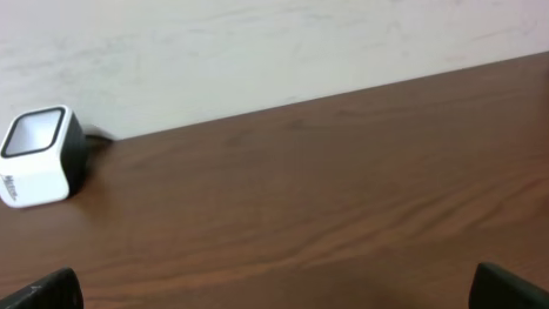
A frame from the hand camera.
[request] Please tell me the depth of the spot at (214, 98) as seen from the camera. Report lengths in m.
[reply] It's about 0.592 m away.
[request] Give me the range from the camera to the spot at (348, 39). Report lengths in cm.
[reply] Roughly 57.6 cm.
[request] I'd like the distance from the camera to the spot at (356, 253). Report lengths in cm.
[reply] It's about 31.9 cm away.
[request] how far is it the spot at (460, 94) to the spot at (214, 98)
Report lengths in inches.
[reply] Around 14.2 in.
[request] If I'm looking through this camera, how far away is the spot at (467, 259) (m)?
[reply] 0.293 m from the camera.
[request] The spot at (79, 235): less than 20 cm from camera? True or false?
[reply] False.
